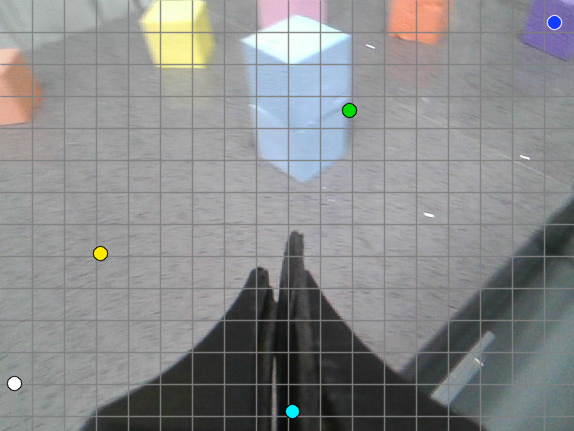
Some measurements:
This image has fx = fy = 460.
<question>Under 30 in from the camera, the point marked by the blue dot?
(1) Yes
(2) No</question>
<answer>1</answer>
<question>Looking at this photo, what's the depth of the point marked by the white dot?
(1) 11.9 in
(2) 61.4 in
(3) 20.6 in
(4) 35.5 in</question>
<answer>1</answer>
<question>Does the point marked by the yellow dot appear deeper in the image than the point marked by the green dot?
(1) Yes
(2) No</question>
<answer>2</answer>
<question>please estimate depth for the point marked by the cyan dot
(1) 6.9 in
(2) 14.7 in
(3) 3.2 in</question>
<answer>3</answer>
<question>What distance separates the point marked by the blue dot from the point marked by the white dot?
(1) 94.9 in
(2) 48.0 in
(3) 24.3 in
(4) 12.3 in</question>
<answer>3</answer>
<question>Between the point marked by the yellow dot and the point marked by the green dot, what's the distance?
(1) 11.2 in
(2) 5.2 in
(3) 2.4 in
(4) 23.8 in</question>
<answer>1</answer>
